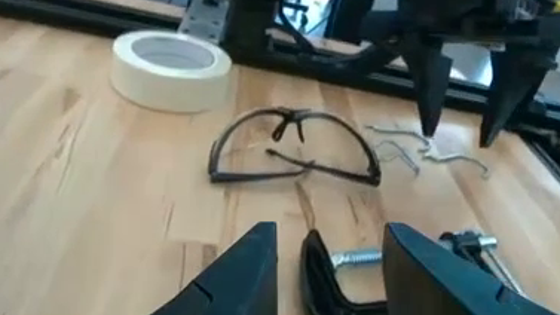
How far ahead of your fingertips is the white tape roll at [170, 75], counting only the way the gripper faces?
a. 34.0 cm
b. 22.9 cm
a
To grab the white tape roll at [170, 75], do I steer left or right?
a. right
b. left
b
